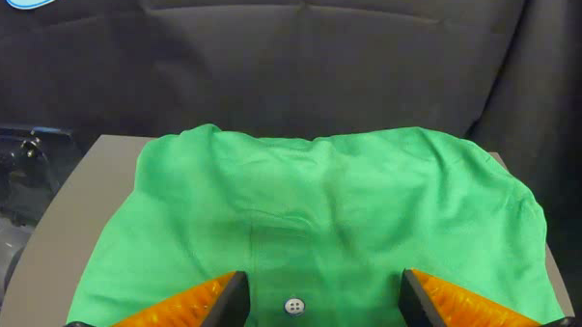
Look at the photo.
**Question:** Distance from the surface at x=452, y=23 to the surface at x=516, y=82 (millimeters)?
**Answer:** The vector from the surface at x=516, y=82 to the surface at x=452, y=23 has a length of 236 millimeters.

**Question:** From the camera, how far is the surface at x=516, y=82 (millimeters)?
**Answer:** The z-distance from the camera to the surface at x=516, y=82 is 603 millimeters.

**Question:** how far away is the surface at x=229, y=57 from the camera in this shot
Give it in millimeters.
**Answer:** The range from the camera to the surface at x=229, y=57 is 636 millimeters.

**Question:** what's the real distance the surface at x=419, y=88 to the surface at x=404, y=52
Give it in millimeters.
**Answer:** The distance separating the surface at x=419, y=88 and the surface at x=404, y=52 is roughly 114 millimeters.

**Question:** how far apart the surface at x=229, y=57 and the surface at x=431, y=53
Give it in millimeters.
**Answer:** From the surface at x=229, y=57 to the surface at x=431, y=53 it is 459 millimeters.

